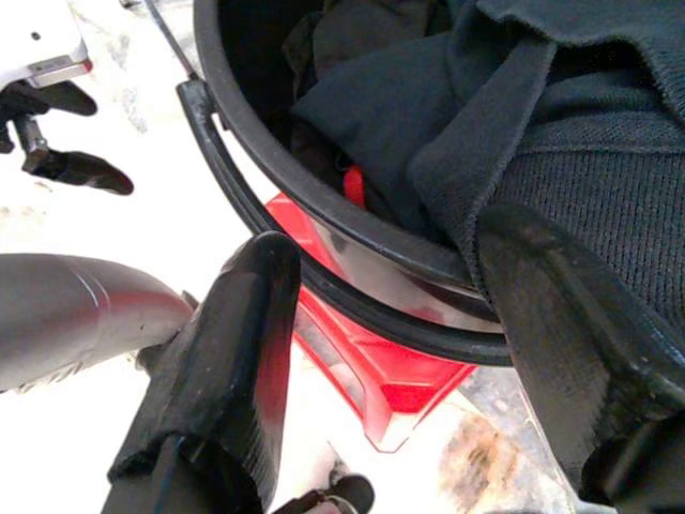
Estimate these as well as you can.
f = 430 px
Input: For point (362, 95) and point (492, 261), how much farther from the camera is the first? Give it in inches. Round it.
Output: about 5 inches
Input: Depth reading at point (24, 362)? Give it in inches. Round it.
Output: about 10 inches
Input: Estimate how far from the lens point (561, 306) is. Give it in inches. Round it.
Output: about 3 inches
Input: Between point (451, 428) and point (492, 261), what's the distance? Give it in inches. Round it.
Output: about 28 inches
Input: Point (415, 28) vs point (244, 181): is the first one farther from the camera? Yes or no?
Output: yes
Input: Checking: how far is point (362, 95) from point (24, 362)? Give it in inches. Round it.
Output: about 10 inches
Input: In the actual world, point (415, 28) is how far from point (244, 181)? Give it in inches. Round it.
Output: about 6 inches
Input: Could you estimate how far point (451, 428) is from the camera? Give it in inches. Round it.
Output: about 28 inches
